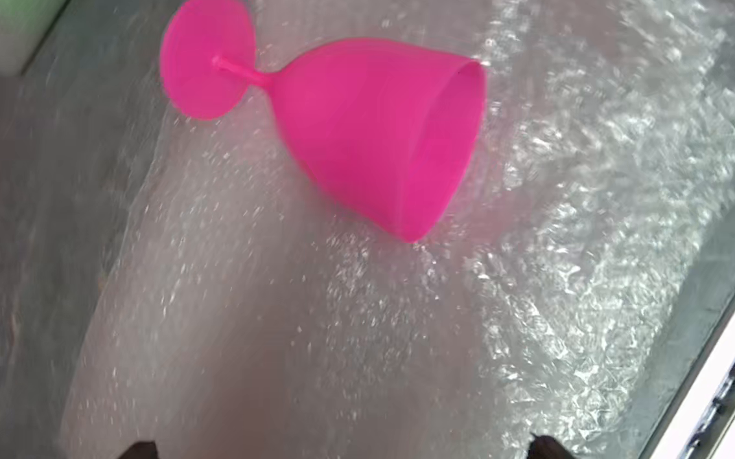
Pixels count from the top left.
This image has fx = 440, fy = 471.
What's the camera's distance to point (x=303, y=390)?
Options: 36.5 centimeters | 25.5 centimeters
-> 25.5 centimeters
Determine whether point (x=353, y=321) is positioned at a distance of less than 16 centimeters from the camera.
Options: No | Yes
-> No
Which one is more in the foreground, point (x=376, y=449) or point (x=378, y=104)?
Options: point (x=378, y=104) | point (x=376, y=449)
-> point (x=378, y=104)
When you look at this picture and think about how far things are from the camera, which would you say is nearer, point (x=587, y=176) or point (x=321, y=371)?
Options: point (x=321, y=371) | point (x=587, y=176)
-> point (x=587, y=176)
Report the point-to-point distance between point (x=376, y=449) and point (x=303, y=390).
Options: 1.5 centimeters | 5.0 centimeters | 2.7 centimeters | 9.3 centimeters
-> 5.0 centimeters
